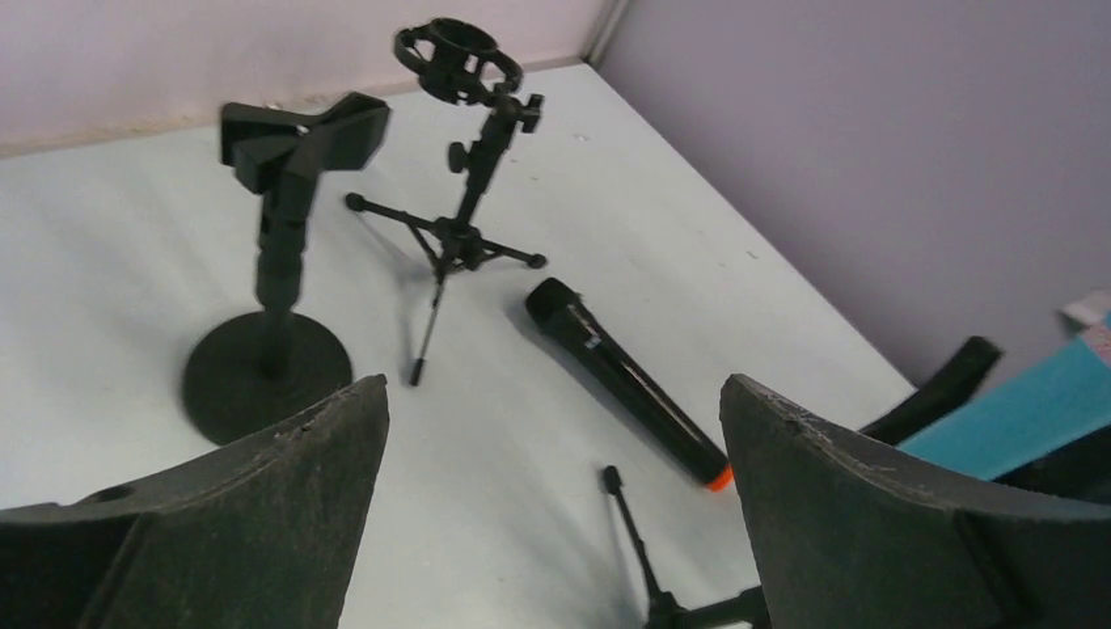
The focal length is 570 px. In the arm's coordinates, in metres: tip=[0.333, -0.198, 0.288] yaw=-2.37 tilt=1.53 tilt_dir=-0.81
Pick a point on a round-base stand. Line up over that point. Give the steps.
Round-base stand: pixel (267, 355)
Spot straight below the gripper: (383, 598)
Error right in the image ~ -0.105 m
Error up in the image ~ 0.129 m
Image right, in the arm's axes = (cos(yaw), sin(yaw)) = (cos(-2.37), sin(-2.37)) = (-0.717, -0.697)
Image up, in the arm's axes = (-sin(yaw), cos(yaw)) = (0.697, -0.717)
Move = error right * image right + error up * image up = -0.105 * (-0.717, -0.697) + 0.129 * (0.697, -0.717) = (0.165, -0.019) m
Target = tip + move = (0.333, -0.198) + (0.165, -0.019) = (0.498, -0.217) m
Length of the move = sqrt(0.165**2 + (-0.019)**2) = 0.166 m
Lined up to begin with (within 0.02 m)? 0.166 >= 0.02, so no
